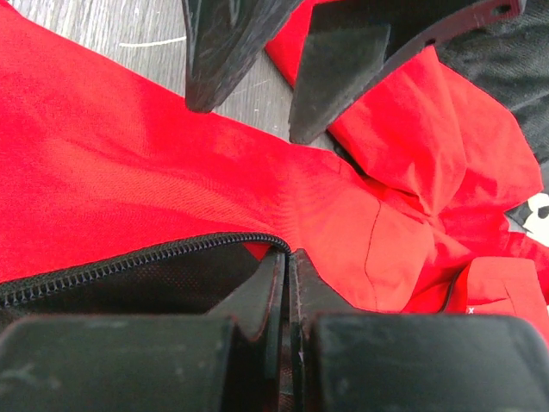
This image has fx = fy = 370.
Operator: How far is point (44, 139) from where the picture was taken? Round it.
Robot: Roughly 18 centimetres.
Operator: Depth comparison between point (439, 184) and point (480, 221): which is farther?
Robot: Point (480, 221).
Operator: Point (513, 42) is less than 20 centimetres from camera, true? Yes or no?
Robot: No.
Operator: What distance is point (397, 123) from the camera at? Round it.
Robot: Roughly 33 centimetres.
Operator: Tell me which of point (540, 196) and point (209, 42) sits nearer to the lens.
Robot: Point (209, 42).
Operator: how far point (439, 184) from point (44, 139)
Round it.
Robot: Roughly 31 centimetres.
